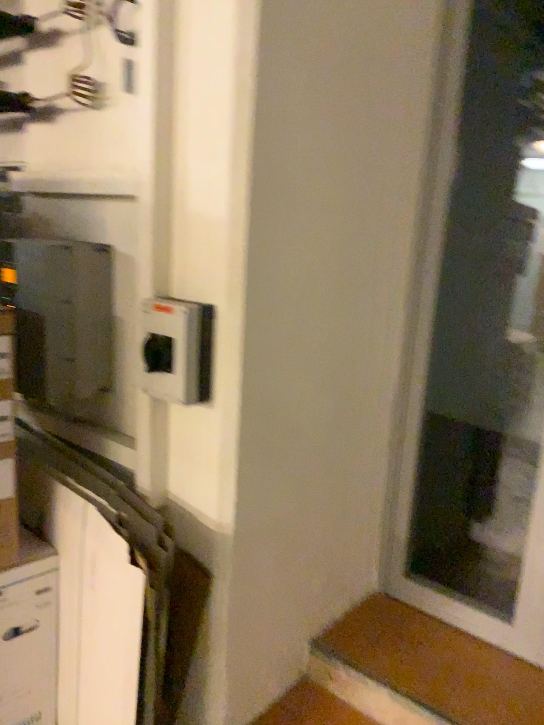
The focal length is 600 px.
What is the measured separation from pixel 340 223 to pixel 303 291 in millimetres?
217

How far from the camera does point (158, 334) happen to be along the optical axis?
158 cm

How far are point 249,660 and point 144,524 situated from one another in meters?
0.53

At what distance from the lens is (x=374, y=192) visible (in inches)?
65.6

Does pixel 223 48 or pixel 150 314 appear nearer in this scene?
pixel 223 48

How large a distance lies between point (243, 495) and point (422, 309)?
34.7 inches

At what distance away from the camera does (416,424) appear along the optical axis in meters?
2.06

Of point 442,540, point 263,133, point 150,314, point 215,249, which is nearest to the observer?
point 263,133

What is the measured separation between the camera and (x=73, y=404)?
168 centimetres

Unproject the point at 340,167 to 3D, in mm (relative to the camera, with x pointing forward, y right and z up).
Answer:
(1535, 176, 477)

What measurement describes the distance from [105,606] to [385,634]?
1035mm

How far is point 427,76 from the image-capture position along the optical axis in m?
1.75

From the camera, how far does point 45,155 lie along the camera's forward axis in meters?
1.90

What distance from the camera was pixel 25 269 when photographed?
1620mm

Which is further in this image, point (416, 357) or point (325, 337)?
point (416, 357)

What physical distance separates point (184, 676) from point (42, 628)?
39cm

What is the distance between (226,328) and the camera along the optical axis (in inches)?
56.4

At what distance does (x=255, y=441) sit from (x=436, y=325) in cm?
169

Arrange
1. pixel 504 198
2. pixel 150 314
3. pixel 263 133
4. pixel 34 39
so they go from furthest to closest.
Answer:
1. pixel 504 198
2. pixel 34 39
3. pixel 150 314
4. pixel 263 133

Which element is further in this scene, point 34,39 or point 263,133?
point 34,39

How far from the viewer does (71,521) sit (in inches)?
60.6

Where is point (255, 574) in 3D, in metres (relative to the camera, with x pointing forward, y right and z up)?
(1.60, -0.04, -0.58)

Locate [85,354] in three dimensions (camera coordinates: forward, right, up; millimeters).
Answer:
(1607, -495, 1)
